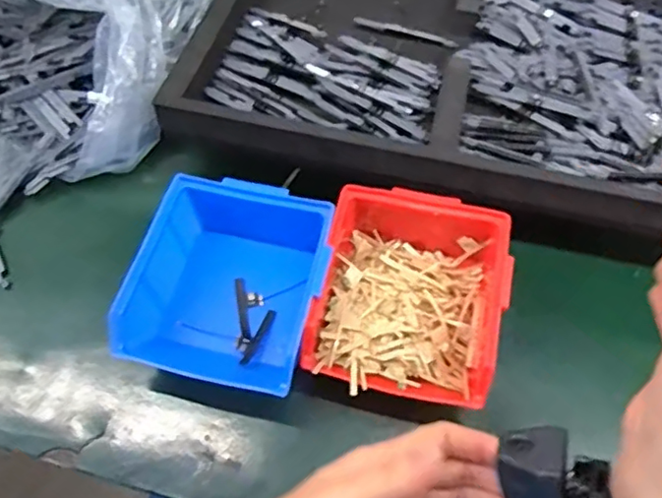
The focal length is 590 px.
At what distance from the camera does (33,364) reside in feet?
1.40

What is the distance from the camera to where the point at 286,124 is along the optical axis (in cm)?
43.7

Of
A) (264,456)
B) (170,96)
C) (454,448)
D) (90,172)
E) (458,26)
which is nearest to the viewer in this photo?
(454,448)

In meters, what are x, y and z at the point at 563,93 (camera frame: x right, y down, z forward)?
(0.187, -0.125, 0.471)

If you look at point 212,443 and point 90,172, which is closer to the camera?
point 212,443

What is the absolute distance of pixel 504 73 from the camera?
48.0cm

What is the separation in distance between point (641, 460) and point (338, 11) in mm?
453

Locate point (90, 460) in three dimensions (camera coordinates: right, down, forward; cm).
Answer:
(-16.1, 14.1, 39.2)

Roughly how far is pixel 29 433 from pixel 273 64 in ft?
1.09

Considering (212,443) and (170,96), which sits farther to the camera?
(170,96)

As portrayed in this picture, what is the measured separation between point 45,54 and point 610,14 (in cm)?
49.9

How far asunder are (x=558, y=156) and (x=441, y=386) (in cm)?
19.1

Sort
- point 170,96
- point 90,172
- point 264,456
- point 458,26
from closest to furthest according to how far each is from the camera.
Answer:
1. point 264,456
2. point 170,96
3. point 90,172
4. point 458,26

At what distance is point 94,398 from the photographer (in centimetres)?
41.0

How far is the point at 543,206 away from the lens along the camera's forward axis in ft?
1.42

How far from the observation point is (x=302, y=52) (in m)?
0.50

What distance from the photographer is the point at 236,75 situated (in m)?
0.48

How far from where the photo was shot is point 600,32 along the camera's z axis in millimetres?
517

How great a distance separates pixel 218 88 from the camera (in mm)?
475

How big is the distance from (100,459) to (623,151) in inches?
17.32

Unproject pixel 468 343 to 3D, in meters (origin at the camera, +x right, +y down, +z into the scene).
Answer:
(0.099, 0.068, 0.420)

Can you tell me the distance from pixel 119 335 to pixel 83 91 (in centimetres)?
24.2

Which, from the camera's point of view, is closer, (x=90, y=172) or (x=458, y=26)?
(x=90, y=172)
